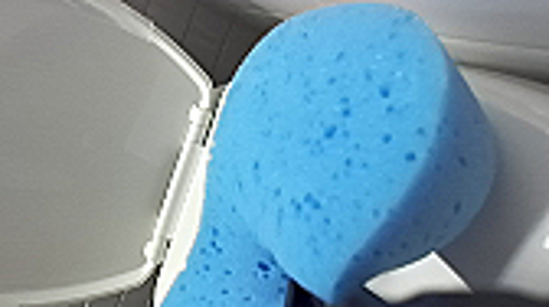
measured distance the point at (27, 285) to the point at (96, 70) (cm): 26.5
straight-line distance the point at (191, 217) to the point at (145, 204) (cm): 7.0
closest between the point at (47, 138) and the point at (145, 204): point at (47, 138)
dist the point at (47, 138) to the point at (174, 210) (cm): 16.2
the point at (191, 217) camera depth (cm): 34.4
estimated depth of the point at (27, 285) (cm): 33.2
